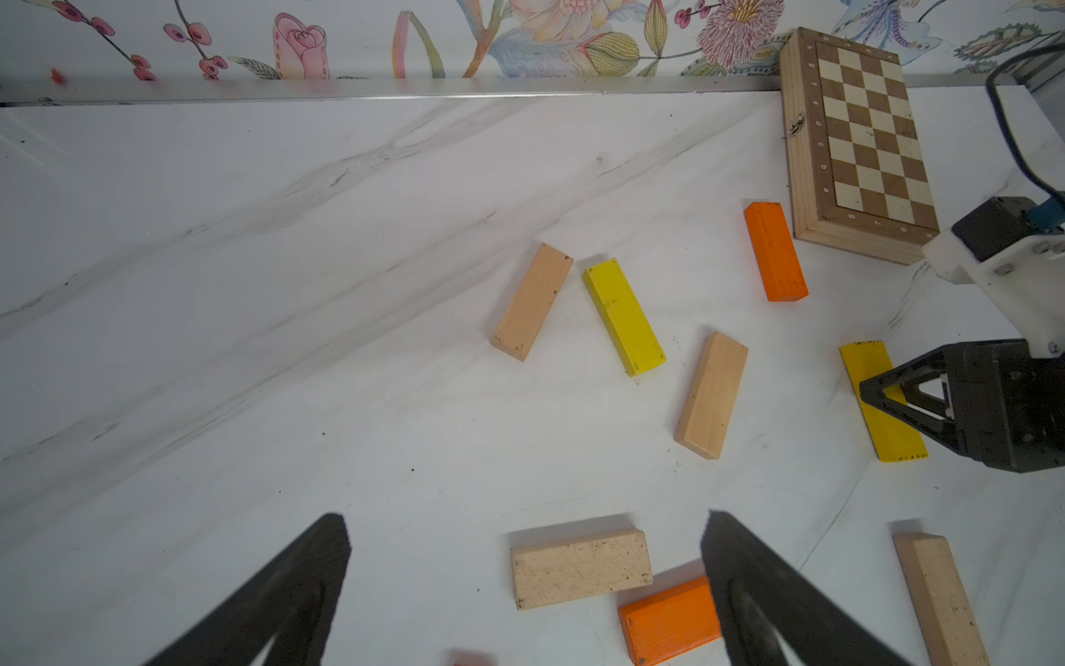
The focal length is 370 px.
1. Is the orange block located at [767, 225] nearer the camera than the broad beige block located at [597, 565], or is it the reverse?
The broad beige block
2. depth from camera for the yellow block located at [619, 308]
29.5 cm
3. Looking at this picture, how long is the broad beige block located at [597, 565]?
8.7 cm
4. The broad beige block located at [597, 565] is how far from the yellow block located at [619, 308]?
16.7 cm
